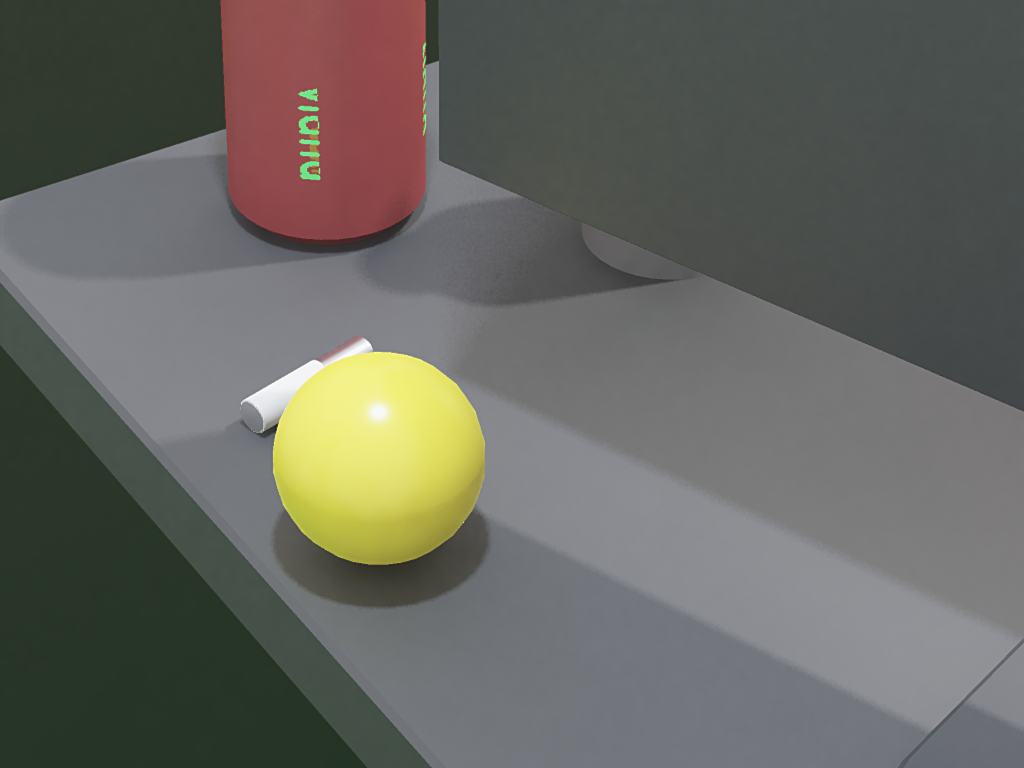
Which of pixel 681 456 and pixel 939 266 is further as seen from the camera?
pixel 681 456

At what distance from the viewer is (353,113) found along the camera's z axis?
1.04 metres

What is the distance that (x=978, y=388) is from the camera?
2.903 feet

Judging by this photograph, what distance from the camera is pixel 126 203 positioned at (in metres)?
1.09

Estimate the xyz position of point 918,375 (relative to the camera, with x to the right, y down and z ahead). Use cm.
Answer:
(11.8, -0.2, 102.8)

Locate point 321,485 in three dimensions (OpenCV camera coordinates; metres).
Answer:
(-0.050, 0.026, 0.924)

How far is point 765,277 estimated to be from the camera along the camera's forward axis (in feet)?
2.99

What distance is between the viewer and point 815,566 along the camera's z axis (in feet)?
3.14

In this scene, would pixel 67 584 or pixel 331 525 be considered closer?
pixel 331 525

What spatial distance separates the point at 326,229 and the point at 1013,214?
279 mm

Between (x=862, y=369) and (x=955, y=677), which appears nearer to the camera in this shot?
(x=955, y=677)

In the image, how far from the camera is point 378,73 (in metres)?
1.04

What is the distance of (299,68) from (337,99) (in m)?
0.01

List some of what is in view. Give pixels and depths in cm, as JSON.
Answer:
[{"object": "ball", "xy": [379, 458], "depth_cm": 91.9}]

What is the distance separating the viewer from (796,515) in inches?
38.39

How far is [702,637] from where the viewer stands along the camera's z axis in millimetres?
934

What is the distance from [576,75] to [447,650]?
154 mm

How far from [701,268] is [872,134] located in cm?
7.7
